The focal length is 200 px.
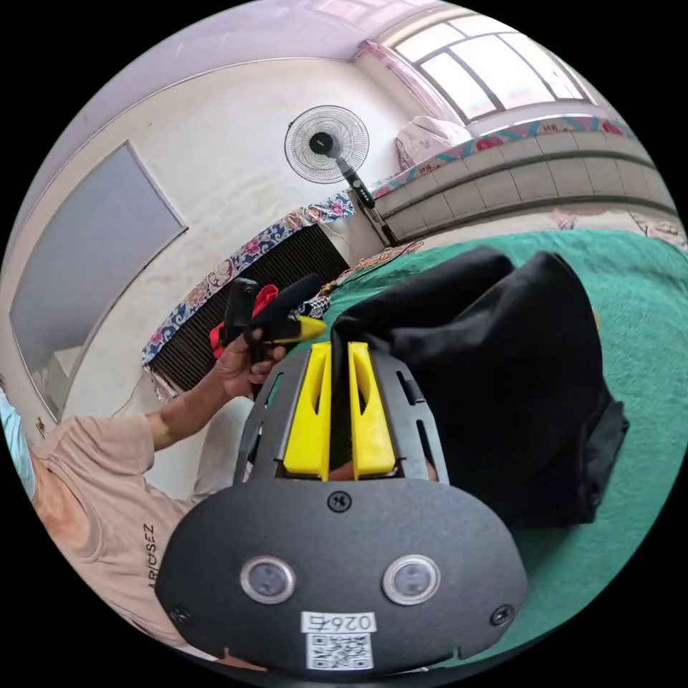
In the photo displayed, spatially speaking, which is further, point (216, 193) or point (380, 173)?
point (380, 173)

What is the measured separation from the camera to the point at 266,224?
136.1cm

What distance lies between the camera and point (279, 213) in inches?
54.15

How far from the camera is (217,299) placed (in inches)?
48.19

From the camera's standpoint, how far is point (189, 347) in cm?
119.1

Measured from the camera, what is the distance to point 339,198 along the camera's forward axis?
1.467m

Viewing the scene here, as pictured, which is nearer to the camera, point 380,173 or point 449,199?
point 449,199

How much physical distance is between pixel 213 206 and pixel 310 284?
1.254 metres

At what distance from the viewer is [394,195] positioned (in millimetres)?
1367

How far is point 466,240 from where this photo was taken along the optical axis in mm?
649

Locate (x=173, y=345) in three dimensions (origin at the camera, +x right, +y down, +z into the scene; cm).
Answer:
(-122.1, -4.8, 113.4)

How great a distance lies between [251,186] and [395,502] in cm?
199.6

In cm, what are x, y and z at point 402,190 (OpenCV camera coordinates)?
(48.9, -131.6, 129.1)

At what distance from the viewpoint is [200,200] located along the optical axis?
42.89 inches

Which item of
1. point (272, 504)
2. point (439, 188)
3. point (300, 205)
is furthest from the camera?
point (300, 205)

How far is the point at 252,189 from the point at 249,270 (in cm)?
76.4

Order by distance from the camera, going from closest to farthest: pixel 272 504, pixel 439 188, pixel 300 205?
pixel 272 504 → pixel 439 188 → pixel 300 205

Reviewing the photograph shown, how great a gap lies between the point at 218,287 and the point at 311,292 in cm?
81.2

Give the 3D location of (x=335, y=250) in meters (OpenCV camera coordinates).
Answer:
(-0.064, -0.827, 1.516)

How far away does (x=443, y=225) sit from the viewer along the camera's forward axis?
1309 millimetres

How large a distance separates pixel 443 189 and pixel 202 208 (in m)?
1.868

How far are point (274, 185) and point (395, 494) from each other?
199.7 cm

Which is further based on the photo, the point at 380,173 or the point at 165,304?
the point at 380,173
